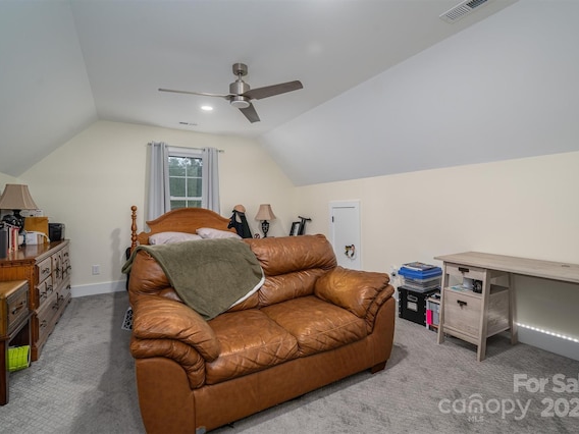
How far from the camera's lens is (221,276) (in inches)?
85.9

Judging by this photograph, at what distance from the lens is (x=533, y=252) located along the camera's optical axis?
7.99ft

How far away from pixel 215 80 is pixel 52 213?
2.94 meters

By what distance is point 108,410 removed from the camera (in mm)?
1733

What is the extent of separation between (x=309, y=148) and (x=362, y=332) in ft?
10.1

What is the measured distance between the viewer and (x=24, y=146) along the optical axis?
120 inches

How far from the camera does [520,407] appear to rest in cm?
173

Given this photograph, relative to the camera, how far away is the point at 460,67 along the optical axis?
2.26 metres

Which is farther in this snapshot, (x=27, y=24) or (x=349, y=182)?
(x=349, y=182)

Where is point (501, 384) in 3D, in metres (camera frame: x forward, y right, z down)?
(1.95, 1.45, 1.15)

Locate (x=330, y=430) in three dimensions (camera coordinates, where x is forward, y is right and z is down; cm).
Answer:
(155, 22, 116)

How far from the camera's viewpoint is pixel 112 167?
420 cm

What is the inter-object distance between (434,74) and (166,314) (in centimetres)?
269

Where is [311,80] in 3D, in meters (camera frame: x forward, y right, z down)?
(2.88, 0.22, -1.36)

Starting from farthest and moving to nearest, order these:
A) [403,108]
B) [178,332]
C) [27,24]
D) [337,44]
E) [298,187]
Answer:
[298,187], [403,108], [337,44], [27,24], [178,332]

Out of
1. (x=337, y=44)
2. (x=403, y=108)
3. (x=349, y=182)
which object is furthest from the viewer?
(x=349, y=182)

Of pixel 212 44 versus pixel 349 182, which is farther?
pixel 349 182

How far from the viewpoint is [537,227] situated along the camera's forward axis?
7.89 feet

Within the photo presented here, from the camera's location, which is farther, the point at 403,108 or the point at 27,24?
the point at 403,108

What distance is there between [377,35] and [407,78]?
0.64 meters

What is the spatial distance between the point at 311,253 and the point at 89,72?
2677mm

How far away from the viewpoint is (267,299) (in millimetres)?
2324

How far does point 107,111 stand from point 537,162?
4.76 metres
